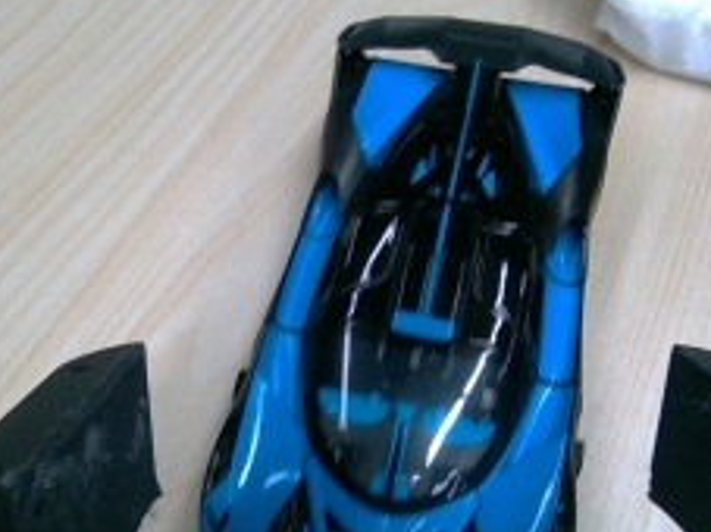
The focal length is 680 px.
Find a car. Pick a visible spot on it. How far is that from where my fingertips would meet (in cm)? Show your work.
Where the fingertips would meet: pixel (402, 383), depth ≈ 11.4 cm
Car: pixel (386, 517), depth ≈ 12.2 cm
Ahead = object depth - fingertip depth = 12.2 - 11.4 = 0.8 cm
Right of the fingertips ≈ -0.2 cm
Down from the fingertips ≈ 2.5 cm
Straight-line distance = √(ahead² + right² + down²) = √(0.8² + (-0.2)² + 2.5²) = 2.6 cm
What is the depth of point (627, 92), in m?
0.200
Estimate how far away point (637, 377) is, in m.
0.158
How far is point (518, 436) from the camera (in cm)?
12.7
